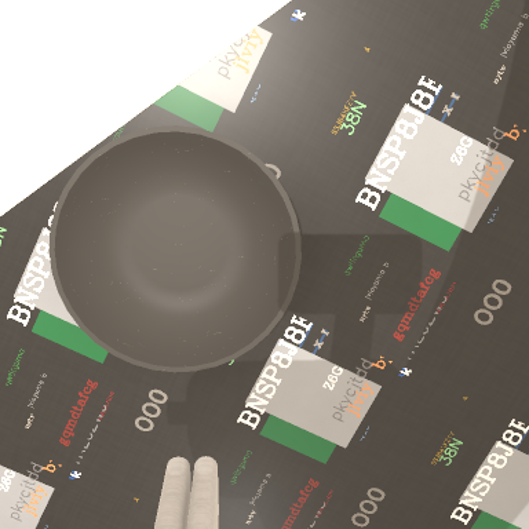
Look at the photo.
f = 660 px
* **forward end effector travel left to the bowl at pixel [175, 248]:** 24.8 cm
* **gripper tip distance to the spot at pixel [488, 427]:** 32.4 cm
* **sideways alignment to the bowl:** Left by 2.5 cm
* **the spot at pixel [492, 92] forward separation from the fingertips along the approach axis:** 24.8 cm
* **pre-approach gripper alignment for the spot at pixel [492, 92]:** Right by 15.1 cm, up by 9.6 cm
